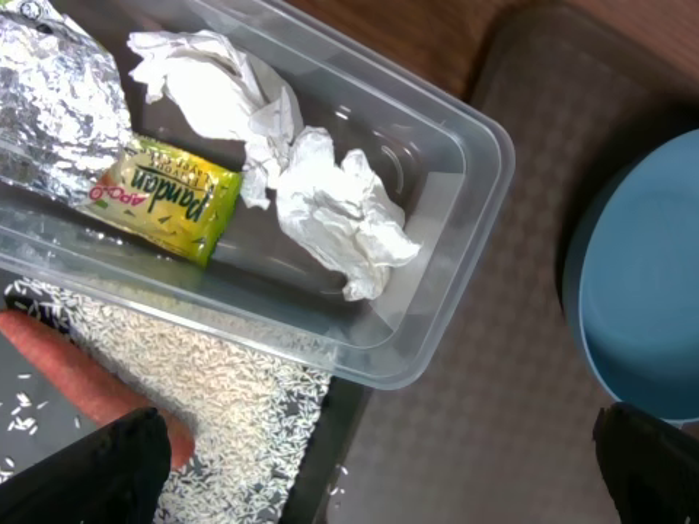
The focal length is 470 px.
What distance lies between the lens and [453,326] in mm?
323

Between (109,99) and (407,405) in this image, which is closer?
(109,99)

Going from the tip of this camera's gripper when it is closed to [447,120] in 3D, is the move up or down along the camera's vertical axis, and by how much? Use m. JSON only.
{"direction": "up", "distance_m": 0.099}

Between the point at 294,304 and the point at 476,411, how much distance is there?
0.511ft

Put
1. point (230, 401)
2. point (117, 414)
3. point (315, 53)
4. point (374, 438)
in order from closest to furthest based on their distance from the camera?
1. point (315, 53)
2. point (117, 414)
3. point (230, 401)
4. point (374, 438)

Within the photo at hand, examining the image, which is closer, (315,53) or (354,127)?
(315,53)

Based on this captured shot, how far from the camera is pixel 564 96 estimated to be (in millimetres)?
309

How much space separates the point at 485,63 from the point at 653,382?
264 millimetres

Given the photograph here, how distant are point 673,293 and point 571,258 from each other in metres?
0.115

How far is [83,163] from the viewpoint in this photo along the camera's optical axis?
254 millimetres

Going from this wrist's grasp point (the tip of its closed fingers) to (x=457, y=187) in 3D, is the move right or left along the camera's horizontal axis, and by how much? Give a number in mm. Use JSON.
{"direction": "right", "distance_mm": 51}

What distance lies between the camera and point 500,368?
13.23 inches

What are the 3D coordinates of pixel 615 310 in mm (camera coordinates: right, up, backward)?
(200, -37, -343)

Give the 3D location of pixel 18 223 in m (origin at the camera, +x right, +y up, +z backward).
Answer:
(-0.168, 0.020, -0.250)

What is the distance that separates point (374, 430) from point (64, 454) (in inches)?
10.75

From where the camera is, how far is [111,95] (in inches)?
9.57

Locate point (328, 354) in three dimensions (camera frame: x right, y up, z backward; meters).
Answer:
(-0.009, -0.042, -0.217)

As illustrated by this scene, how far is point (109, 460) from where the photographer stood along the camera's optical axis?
78 mm

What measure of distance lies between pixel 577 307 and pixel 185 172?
0.816 ft

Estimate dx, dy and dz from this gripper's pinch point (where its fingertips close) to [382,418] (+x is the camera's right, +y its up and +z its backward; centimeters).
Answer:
(1.8, -7.4, -23.0)

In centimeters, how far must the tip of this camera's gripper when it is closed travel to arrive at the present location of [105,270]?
16.3

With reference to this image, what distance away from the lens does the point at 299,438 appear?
1.039 ft

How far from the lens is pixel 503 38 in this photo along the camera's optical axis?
0.966ft

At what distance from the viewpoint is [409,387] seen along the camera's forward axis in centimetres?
32.5

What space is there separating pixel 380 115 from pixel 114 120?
13.9cm

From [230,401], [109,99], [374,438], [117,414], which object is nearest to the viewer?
[109,99]

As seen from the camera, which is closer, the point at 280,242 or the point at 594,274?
the point at 280,242
